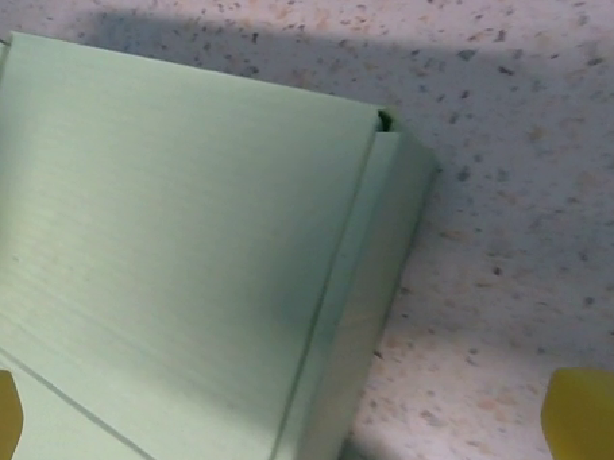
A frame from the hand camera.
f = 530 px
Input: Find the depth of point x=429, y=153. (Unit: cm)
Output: 14.4 centimetres
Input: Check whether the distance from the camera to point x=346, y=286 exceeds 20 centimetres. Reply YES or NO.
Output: NO
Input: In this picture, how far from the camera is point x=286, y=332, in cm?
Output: 12.4 centimetres
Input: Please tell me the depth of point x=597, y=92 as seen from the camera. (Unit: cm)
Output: 13.6 centimetres
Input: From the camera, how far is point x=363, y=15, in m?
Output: 0.163 metres
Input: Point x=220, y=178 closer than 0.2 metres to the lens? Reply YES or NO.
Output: YES
